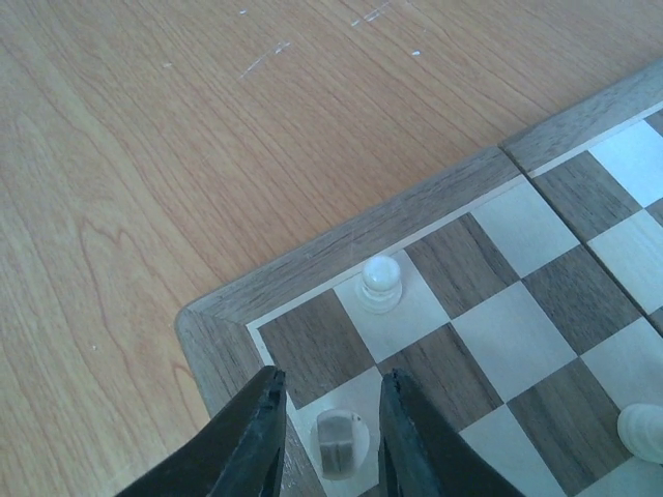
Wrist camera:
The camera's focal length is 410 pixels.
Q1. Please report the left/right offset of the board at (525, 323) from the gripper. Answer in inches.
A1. right: 2.5 in

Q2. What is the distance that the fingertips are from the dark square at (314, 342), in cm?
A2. 4.4 cm

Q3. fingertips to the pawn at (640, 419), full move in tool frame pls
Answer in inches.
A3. right: 3.6 in, then down: 1.1 in, then forward: 0.5 in

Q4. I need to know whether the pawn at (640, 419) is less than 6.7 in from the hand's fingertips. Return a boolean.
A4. true

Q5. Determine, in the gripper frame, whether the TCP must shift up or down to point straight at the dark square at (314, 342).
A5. down

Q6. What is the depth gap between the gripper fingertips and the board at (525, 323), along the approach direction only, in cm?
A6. 4.1 cm

